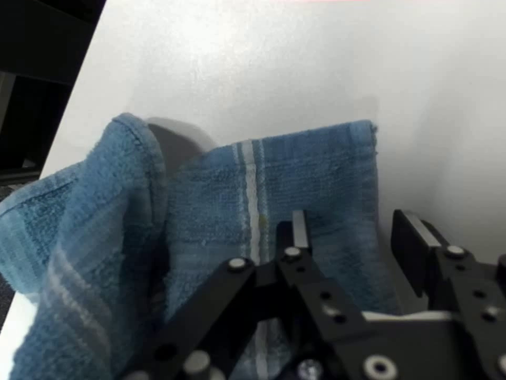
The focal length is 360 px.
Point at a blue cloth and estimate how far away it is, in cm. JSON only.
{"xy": [69, 238], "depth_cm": 12.5}
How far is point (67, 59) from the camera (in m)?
0.438
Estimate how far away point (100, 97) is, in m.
0.188
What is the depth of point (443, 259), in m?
0.117
